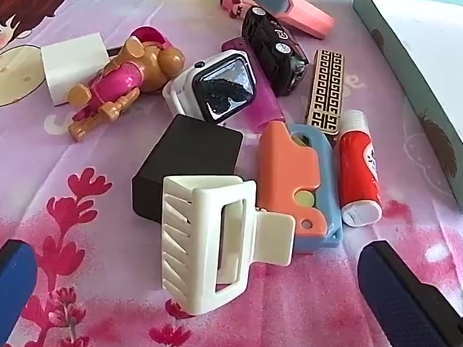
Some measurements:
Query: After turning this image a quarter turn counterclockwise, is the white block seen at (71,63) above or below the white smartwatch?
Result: Below
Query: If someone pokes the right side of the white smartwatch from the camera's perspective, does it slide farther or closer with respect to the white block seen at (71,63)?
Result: Closer
